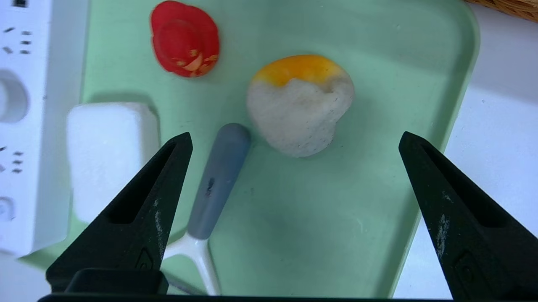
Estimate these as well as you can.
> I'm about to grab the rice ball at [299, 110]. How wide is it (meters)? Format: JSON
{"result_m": 0.056}
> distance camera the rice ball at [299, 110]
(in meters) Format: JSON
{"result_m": 0.148}
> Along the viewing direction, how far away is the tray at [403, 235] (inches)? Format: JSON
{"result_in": 7.3}
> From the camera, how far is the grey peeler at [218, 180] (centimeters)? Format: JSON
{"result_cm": 18.6}
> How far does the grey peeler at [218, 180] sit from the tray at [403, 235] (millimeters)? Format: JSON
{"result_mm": 131}
